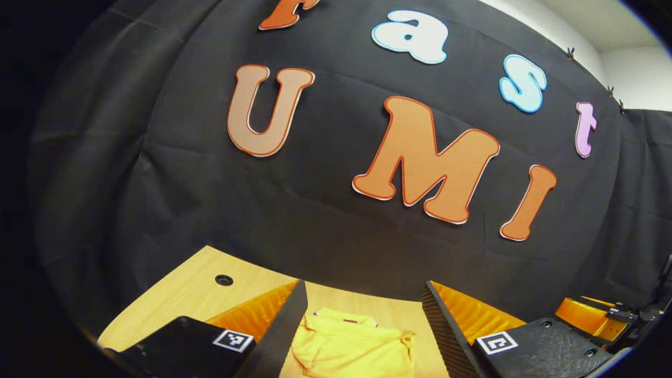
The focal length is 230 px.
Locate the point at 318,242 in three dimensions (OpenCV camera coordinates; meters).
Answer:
(-0.056, 0.188, 0.695)

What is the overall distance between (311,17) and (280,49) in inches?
6.48

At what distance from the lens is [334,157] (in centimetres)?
63.5

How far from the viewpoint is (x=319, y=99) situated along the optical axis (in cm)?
59.8

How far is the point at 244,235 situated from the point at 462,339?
747mm

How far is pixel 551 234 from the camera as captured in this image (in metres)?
0.579

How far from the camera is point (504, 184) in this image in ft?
1.891

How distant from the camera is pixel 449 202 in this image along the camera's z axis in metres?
0.613

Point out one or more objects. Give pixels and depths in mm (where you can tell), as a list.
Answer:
- yellow shirt (351, 357)
- wooden table (195, 293): 458 mm

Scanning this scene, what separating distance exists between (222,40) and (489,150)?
0.994 metres

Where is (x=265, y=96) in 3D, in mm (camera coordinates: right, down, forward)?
(-220, -312, 619)

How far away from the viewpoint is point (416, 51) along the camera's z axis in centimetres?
52.3

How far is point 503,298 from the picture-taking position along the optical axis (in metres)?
0.669

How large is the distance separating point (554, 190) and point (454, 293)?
83.8cm

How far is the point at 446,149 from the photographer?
1.899ft
